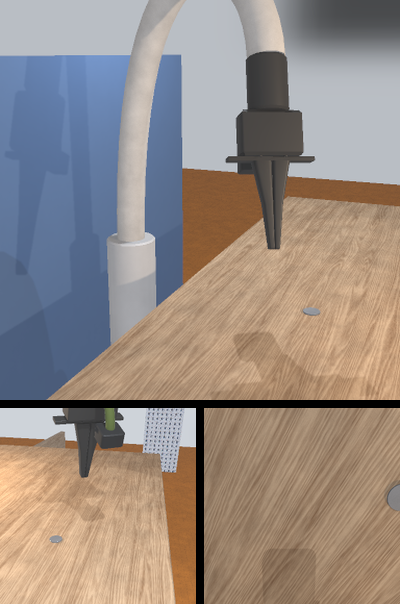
The camera is separated from the spot at (383, 483) by nineteen centimetres.
Of the spot at (241, 566) and the spot at (277, 446), nearest the camera position is the spot at (277, 446).
Straight-line distance, the spot at (211, 595) to the spot at (241, 566): five centimetres.
From where the picture was taken, the spot at (240, 496) is about twenty centimetres away.
From the spot at (240, 496) to the spot at (383, 483) it is twelve centimetres.
In the comparison between the spot at (211, 595) and the spot at (363, 487), the closer to the camera is the spot at (363, 487).
The estimated depth of the spot at (237, 594) from the camera is twenty-four centimetres.
In the real scene, the spot at (237, 594) and the spot at (363, 487) are separated by seventeen centimetres, point to point.
